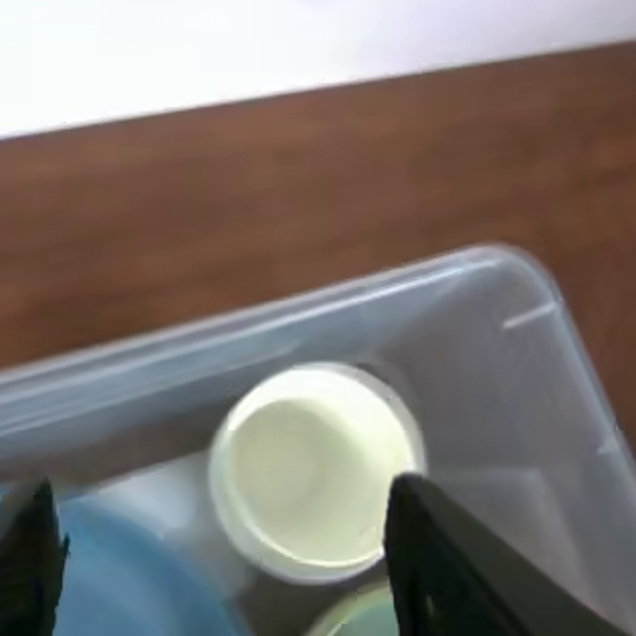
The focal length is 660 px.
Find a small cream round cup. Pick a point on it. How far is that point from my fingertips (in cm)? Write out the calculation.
Where the fingertips would meet: pixel (222, 509), depth ≈ 9.5 cm
Small cream round cup: pixel (313, 469), depth ≈ 24.2 cm
Ahead = object depth - fingertip depth = 24.2 - 9.5 = 14.7 cm
Right of the fingertips ≈ 3.2 cm
Down from the fingertips ≈ 3.7 cm
Straight-line distance = √(ahead² + right² + down²) = √(14.7² + 3.2² + 3.7²) = 15.5 cm
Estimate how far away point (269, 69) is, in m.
0.407
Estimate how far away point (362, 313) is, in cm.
26.8
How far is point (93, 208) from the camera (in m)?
0.387
